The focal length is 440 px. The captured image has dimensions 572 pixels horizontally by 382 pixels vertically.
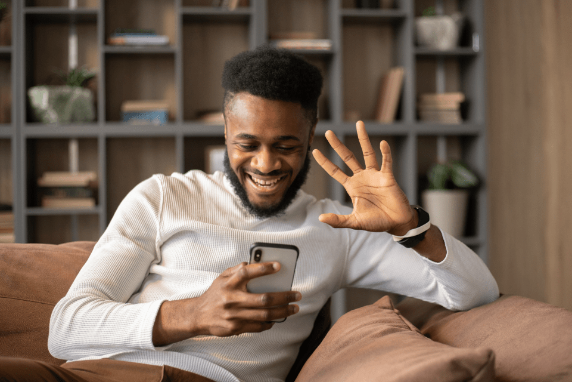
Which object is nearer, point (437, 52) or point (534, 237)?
point (534, 237)

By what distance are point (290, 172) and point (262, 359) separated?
463 mm

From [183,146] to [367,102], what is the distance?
1.24 m

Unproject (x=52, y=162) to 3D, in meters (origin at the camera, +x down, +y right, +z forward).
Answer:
(-0.18, -1.46, 2.77)

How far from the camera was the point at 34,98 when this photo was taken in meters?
2.46

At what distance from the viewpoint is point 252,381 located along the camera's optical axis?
101cm

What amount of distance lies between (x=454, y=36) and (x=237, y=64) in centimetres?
202

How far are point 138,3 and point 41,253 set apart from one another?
2.13 m

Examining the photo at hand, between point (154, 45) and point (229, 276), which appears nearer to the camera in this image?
point (229, 276)

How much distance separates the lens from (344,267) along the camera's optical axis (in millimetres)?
1208

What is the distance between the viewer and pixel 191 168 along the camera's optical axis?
9.22ft

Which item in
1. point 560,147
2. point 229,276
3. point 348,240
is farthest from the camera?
point 560,147

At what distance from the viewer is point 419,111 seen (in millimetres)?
2812

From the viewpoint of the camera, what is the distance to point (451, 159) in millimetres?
2848

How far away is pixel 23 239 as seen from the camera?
8.16 feet

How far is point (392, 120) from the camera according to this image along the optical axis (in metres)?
2.71

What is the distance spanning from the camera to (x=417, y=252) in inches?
40.6

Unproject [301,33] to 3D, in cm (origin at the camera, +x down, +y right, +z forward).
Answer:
(-96, 10, 272)

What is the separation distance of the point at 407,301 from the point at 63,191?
6.88 feet

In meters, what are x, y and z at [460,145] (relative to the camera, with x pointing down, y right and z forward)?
(-0.30, 1.18, 3.00)

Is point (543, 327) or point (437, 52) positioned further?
point (437, 52)

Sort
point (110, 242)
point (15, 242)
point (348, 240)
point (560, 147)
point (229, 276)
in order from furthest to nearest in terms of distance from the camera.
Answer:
point (15, 242), point (560, 147), point (348, 240), point (110, 242), point (229, 276)

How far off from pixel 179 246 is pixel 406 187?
1.94m
